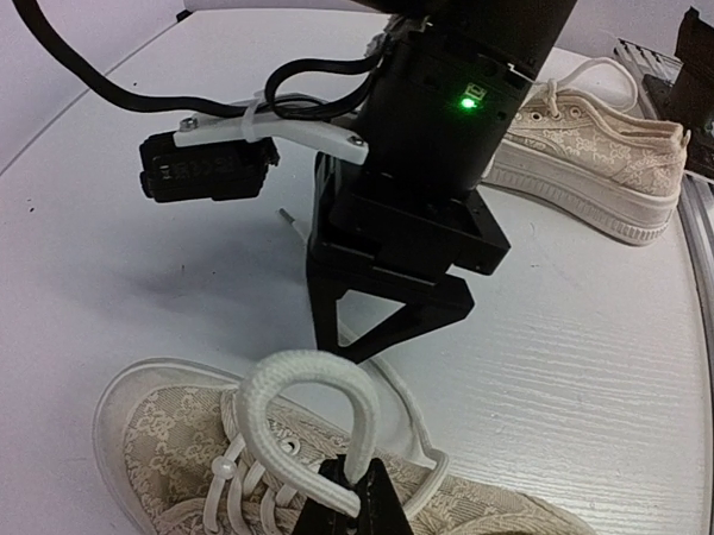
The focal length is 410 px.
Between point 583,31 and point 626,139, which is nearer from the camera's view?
point 626,139

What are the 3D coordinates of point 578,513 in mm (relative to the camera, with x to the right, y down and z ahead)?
(117, 129, 164)

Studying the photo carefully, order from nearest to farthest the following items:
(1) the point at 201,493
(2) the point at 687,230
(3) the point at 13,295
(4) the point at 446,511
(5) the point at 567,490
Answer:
(4) the point at 446,511 → (1) the point at 201,493 → (5) the point at 567,490 → (3) the point at 13,295 → (2) the point at 687,230

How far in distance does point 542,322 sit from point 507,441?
0.079 meters

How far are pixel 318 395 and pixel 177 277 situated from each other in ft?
0.414

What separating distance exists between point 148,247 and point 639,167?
1.169 ft

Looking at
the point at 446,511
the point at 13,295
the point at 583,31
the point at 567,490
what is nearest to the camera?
the point at 446,511

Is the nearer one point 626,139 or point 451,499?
point 451,499

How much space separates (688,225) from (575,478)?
0.823ft

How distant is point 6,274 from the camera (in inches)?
10.26

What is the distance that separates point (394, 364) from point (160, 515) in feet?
0.468

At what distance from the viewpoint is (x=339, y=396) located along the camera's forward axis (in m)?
0.208

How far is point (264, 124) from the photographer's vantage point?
13.3 cm

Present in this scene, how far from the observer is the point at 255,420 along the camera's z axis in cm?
6.1

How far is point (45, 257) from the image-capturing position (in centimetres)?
27.0

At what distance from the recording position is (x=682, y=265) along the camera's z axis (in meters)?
0.253

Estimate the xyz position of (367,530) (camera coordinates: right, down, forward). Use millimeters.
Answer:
(2, 48, 63)

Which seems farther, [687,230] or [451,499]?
[687,230]

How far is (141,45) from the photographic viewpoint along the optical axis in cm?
55.5

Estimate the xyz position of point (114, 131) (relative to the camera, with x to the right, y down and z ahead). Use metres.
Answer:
(-0.261, -0.147, 0.367)

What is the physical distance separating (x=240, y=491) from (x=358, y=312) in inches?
5.13

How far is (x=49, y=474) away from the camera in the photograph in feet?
0.568

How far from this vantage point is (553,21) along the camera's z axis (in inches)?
4.33
